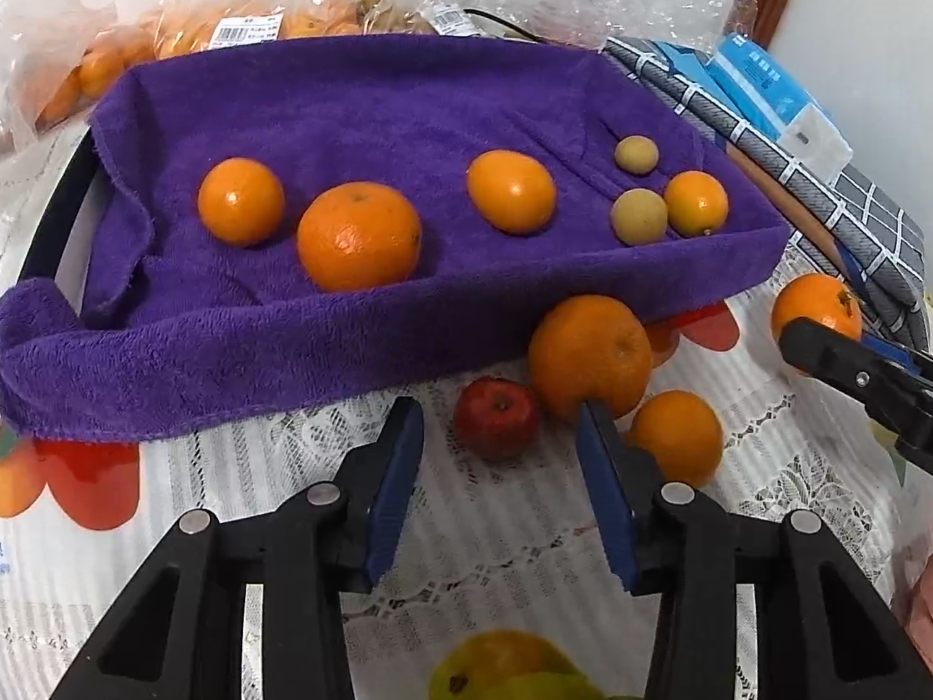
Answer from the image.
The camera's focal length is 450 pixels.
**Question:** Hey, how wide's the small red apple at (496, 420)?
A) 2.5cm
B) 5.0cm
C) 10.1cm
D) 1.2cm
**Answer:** A

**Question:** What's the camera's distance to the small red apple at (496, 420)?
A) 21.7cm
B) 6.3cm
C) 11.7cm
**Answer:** C

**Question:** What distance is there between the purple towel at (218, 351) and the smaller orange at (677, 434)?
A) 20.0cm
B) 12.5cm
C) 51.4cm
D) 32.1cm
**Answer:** B

